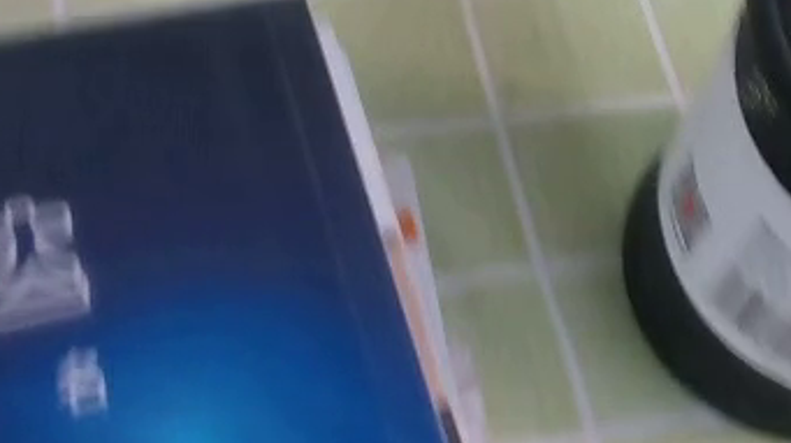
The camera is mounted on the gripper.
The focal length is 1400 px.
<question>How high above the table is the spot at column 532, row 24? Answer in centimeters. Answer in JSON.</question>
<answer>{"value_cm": 0.0}</answer>
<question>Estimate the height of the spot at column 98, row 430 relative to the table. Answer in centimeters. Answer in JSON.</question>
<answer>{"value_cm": 6.3}</answer>
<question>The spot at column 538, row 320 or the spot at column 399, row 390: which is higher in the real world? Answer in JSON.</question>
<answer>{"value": "spot at column 399, row 390"}</answer>
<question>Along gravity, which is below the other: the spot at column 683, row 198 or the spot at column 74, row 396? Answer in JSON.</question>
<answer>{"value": "spot at column 683, row 198"}</answer>
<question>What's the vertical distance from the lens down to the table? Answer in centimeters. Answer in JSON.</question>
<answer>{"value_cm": 28.4}</answer>
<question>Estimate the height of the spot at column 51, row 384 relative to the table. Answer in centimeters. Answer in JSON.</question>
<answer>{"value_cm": 6.4}</answer>
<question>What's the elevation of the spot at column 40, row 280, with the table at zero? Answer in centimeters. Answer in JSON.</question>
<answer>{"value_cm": 6.4}</answer>
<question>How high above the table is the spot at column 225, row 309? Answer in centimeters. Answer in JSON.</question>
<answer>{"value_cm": 6.4}</answer>
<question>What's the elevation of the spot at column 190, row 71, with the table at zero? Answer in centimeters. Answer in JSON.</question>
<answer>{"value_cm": 6.5}</answer>
